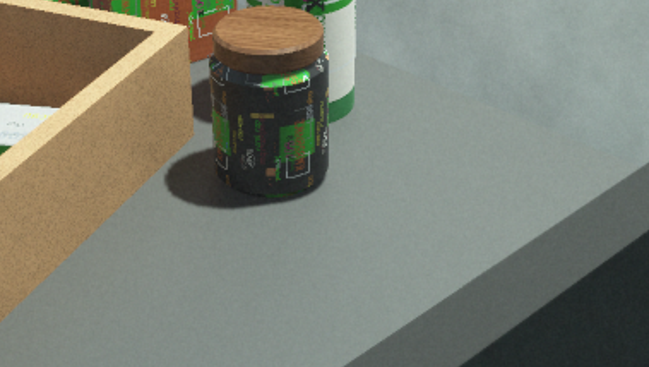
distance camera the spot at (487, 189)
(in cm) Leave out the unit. 76.2
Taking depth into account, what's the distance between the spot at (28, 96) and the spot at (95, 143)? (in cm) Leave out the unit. 15.3
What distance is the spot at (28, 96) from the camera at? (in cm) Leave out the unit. 83.8
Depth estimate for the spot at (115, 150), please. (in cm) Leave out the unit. 72.7
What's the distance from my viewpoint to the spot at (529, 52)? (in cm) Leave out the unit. 118.0
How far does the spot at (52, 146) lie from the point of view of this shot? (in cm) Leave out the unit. 66.5
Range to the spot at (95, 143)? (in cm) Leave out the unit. 70.5
